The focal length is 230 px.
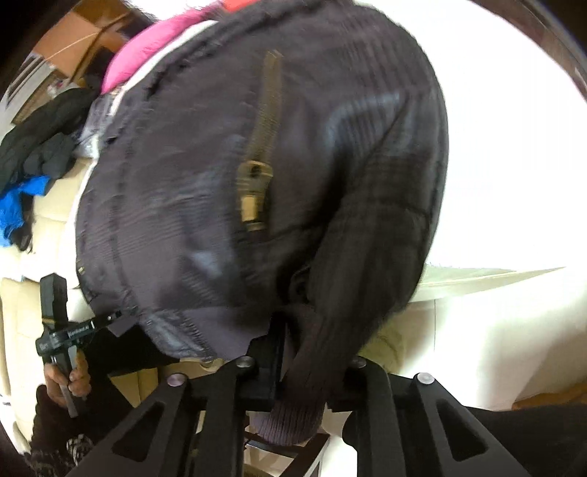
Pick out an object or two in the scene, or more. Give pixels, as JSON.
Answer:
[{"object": "pink garment", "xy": [147, 48]}]

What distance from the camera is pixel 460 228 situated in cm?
18.2

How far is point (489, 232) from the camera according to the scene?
0.555 feet

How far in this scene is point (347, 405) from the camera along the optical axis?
0.069 meters
